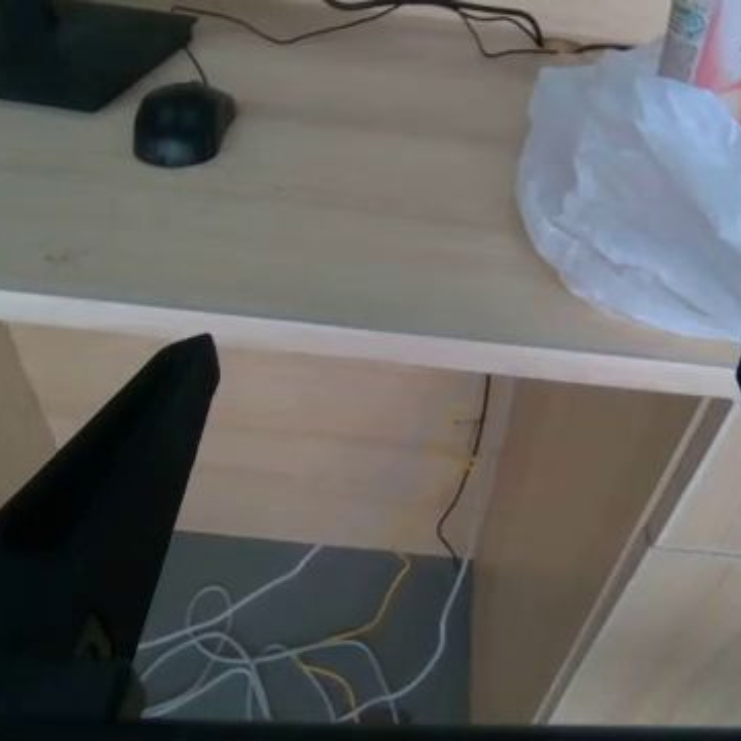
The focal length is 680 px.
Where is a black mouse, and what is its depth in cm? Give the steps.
Location: (184, 112)
Endpoints: (134, 125), (229, 125)
Size in pixels = 229 - 134 = 95 px
Physical size: about 5.5 cm
Distance from the camera = focal length * physical size / size in pixels = 680 * 5.5 / 95 = 39.4 cm
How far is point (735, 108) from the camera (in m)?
0.371
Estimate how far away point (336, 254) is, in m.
0.353
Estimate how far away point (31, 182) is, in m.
0.375
